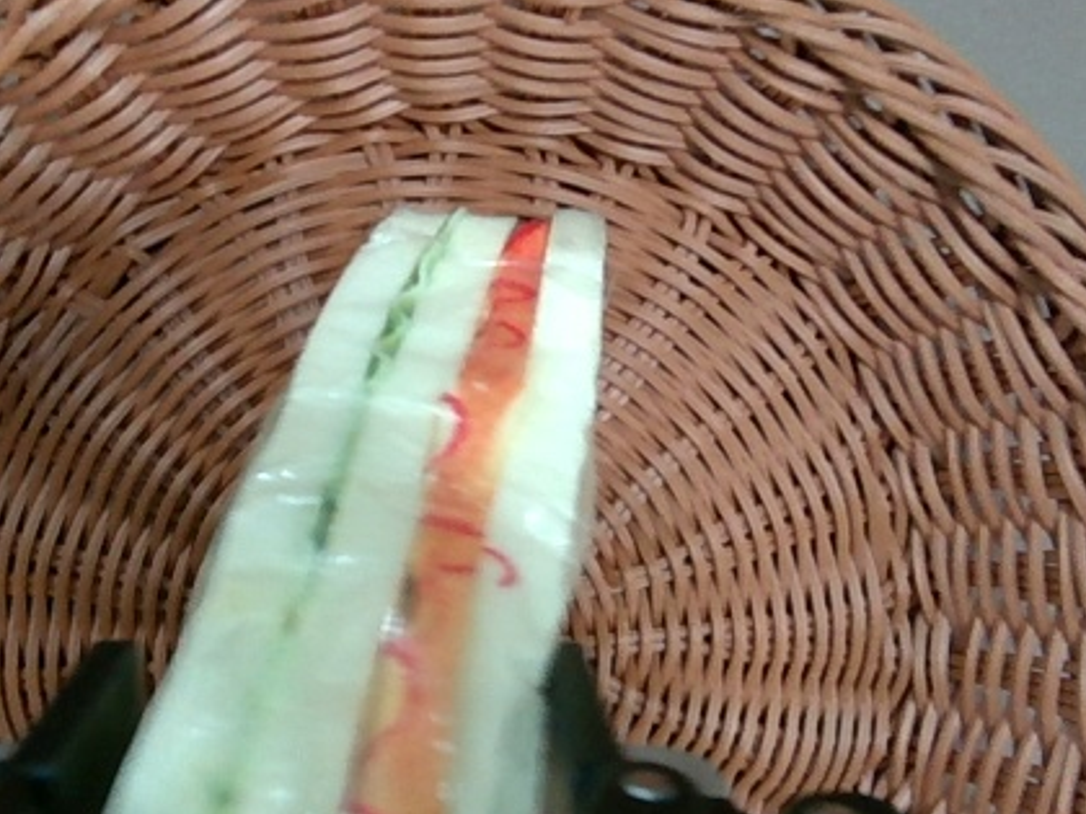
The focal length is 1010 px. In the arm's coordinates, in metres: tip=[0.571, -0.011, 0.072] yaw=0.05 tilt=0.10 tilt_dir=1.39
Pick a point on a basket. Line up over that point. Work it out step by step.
Basket: pixel (903, 567)
Spot straight below the gripper: (343, 683)
Error right in the picture ≈ 0.123 m
Error up in the picture ≈ 0.000 m
Picture right, in the arm's axes = (cos(yaw), sin(yaw)) = (cos(0.05), sin(0.05)) = (0.999, 0.050)
Picture up, in the arm's axes = (-sin(yaw), cos(yaw)) = (-0.050, 0.999)
Move = error right × picture right + error up × picture up = 0.123 × (0.999, 0.050) + 0.000 × (-0.050, 0.999) = (0.123, 0.006) m
Goal = tip + move = (0.571, -0.011) + (0.123, 0.006) = (0.694, -0.005) m
Distance to move = √(0.123² + 0.006²) = 0.123 m
Lined up already (within 0.02 m)? 0.123 ≥ 0.02, so no
